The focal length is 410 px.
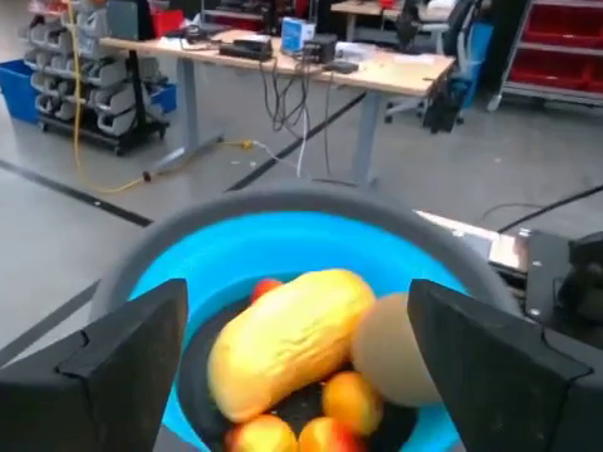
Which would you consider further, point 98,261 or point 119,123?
point 119,123

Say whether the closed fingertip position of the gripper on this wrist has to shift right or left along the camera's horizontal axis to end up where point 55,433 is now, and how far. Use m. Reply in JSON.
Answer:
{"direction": "left", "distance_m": 0.031}

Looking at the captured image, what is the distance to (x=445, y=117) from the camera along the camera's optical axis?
181.9 centimetres

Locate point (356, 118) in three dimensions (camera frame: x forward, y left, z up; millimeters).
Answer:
(3528, -456, 914)

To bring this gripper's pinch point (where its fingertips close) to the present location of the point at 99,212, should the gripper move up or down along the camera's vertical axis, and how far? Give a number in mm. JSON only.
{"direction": "up", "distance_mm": 94}

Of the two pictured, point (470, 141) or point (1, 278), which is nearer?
point (1, 278)

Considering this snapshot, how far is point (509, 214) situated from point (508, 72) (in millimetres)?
1947

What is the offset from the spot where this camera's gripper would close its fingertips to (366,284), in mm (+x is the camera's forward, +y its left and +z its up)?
(142, -39, -15)

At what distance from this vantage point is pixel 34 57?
271.6 centimetres

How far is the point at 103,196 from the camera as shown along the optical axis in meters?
2.305

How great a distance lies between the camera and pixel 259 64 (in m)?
1.848

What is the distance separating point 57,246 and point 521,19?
3.913 metres

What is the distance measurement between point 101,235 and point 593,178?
10.214 ft

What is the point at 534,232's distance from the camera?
0.645 m

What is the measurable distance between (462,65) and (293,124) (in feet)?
4.483

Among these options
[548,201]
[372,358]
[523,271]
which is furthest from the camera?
[548,201]

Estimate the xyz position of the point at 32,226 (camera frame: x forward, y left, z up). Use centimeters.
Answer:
(201.7, 142.2, -0.3)

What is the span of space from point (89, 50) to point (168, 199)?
1034 millimetres

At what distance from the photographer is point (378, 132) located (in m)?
3.332

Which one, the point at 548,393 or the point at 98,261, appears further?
the point at 98,261

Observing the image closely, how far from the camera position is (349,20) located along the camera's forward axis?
3888mm

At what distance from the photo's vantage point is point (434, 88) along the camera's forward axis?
5.581 ft

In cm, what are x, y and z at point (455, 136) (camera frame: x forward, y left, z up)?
(334.8, -121.1, 71.3)

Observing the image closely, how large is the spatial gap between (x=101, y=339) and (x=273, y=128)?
326.4 cm

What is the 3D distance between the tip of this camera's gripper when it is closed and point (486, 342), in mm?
47

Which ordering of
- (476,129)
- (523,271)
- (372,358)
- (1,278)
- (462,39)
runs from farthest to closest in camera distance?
(476,129), (462,39), (1,278), (523,271), (372,358)

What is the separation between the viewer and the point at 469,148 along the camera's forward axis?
317.3 centimetres
